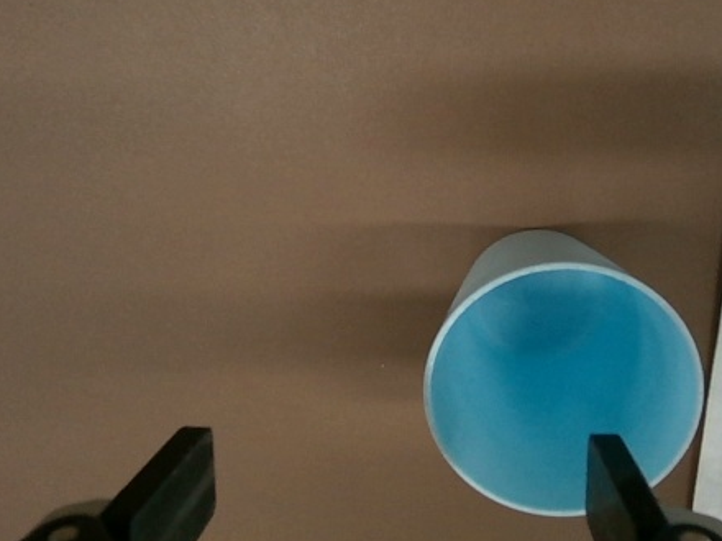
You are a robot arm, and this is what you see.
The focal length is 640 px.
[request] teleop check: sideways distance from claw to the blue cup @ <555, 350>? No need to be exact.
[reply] Right 6 cm
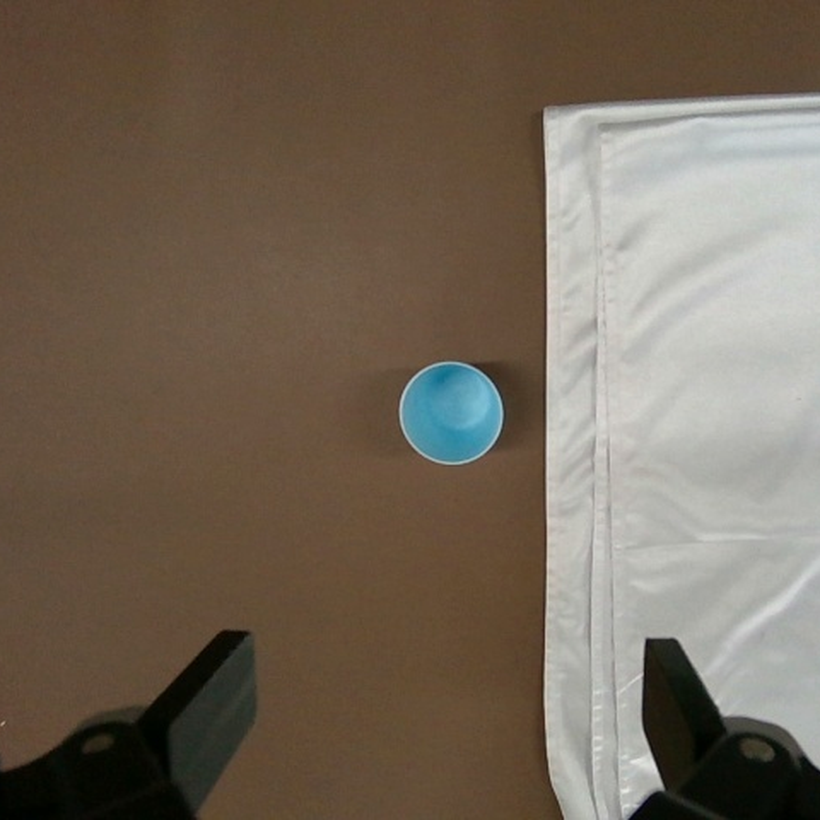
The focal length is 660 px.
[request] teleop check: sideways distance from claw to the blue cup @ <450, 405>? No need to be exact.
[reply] Left 3 cm
